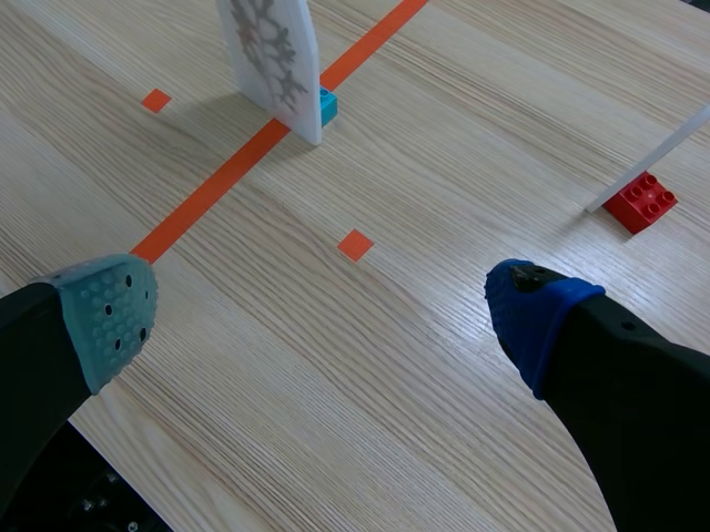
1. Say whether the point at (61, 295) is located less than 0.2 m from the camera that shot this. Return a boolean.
true
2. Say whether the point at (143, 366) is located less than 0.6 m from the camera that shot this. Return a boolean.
true
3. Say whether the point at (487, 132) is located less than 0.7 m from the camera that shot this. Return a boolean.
true
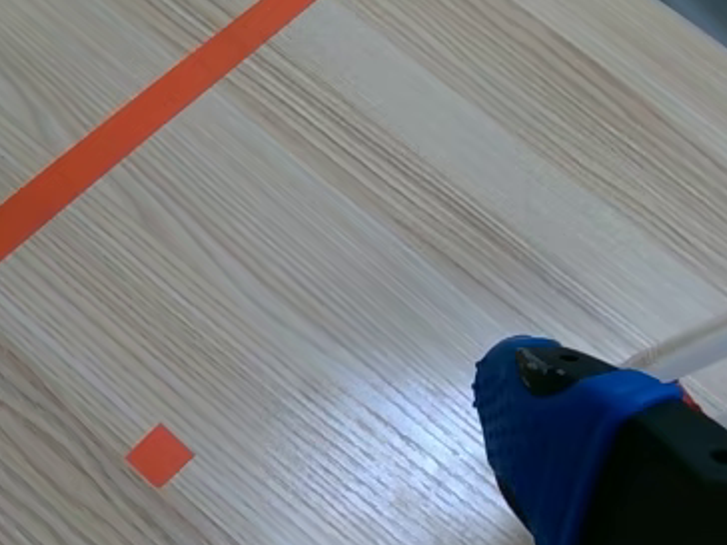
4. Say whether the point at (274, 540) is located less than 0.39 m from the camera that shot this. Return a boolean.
true
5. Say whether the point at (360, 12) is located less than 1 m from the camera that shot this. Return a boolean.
true
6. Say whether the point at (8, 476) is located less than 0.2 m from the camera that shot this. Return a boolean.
false
